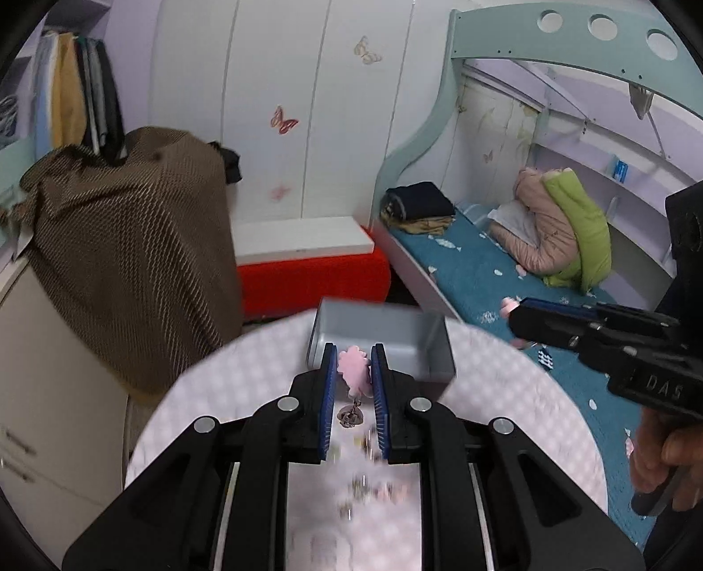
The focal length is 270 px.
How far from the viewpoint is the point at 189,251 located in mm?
500

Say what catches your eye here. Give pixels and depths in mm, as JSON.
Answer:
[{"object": "pink flower-shaped earring", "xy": [354, 370], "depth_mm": 123}, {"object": "grey box", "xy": [399, 339], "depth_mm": 333}, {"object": "brown patterned cloth", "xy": [126, 246], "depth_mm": 406}, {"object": "red bench", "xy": [312, 277], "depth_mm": 1139}, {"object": "bed", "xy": [477, 282], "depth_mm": 997}, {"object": "round desk", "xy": [522, 410], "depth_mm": 272}]

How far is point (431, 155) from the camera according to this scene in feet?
4.313

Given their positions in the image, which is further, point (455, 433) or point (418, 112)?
point (418, 112)

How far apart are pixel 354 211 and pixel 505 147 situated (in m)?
1.101

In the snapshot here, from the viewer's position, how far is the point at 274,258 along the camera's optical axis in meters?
1.069

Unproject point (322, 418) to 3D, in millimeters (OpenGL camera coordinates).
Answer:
(-9, -41, -77)

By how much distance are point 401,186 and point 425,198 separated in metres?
0.156

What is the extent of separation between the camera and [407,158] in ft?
4.194

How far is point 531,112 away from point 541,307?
6.437ft

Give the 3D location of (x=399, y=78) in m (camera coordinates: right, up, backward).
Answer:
(0.224, 0.981, -1.009)

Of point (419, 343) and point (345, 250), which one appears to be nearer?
point (419, 343)

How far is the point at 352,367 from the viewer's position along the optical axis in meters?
0.124

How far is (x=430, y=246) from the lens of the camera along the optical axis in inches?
45.73

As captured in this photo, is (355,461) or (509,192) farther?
(509,192)

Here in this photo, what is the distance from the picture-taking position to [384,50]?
2.946 feet

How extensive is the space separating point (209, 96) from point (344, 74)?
0.592m

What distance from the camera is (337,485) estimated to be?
20.1cm
